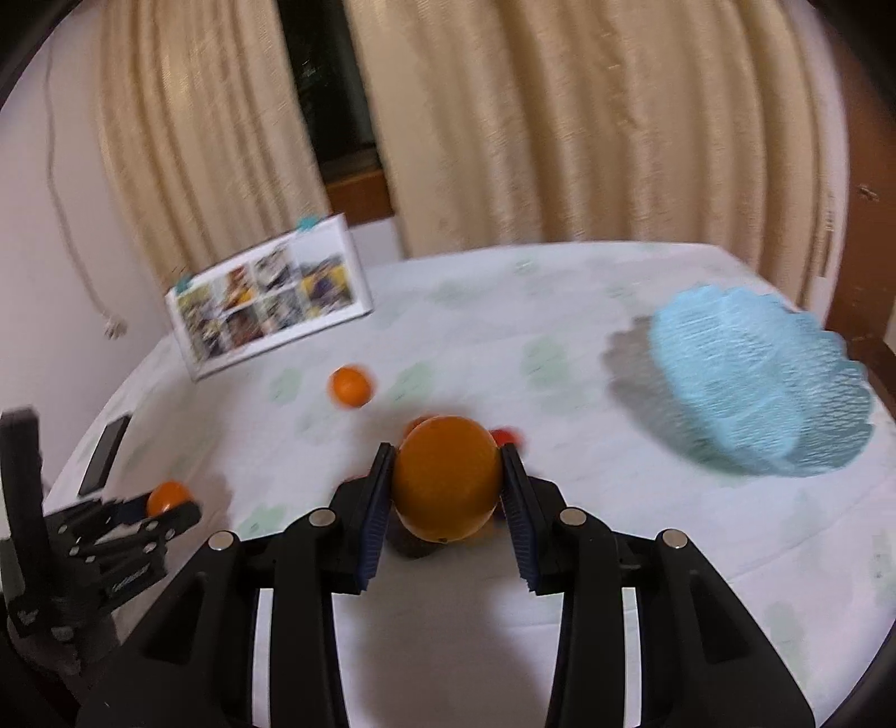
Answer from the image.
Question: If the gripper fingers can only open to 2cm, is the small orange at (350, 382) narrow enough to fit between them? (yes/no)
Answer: No

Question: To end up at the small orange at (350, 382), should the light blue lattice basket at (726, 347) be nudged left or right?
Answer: Left

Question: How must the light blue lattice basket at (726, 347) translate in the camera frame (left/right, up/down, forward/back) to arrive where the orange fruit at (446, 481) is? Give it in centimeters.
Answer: Left 26.1cm; down 5.2cm; back 14.3cm

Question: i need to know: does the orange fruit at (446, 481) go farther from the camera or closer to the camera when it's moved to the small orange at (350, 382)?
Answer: Farther

